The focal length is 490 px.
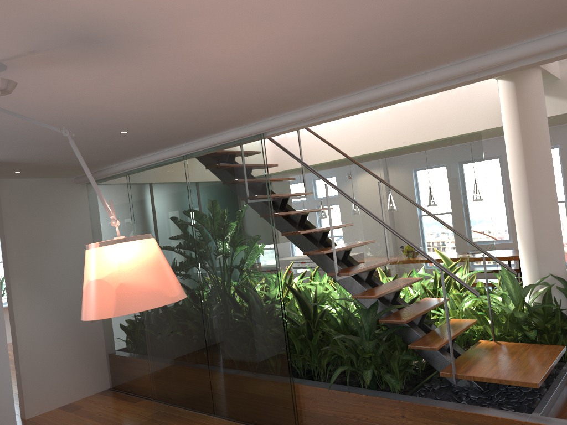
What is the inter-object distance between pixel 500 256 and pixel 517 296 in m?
3.53

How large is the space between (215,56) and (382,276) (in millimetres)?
3883

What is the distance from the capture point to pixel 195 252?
4.27 metres

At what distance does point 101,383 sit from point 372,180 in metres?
3.83

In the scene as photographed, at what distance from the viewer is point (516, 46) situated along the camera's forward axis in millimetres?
2417

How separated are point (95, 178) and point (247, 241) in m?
2.16

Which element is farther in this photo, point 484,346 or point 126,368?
point 126,368

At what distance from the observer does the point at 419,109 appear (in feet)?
17.4

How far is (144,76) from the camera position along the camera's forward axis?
2222mm

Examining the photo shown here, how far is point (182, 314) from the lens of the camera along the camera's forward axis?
4435mm

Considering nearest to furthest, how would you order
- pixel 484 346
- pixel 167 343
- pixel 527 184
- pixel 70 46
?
pixel 70 46 → pixel 484 346 → pixel 527 184 → pixel 167 343

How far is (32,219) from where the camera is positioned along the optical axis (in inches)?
196

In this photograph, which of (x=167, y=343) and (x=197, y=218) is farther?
(x=167, y=343)

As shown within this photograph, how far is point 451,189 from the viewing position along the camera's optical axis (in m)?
5.28

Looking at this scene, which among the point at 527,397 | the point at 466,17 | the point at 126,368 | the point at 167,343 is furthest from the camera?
the point at 126,368

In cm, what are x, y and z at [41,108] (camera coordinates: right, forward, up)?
(-125, 254, 54)

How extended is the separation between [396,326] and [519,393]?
0.89m

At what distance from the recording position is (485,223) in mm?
5073

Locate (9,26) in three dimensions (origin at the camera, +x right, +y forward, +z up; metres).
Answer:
(-0.87, 1.57, 0.59)

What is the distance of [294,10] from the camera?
1708 mm

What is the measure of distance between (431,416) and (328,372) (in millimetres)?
960

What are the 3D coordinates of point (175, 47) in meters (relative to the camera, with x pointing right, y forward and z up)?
(-0.42, 1.92, 0.64)

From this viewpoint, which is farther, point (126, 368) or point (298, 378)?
point (126, 368)
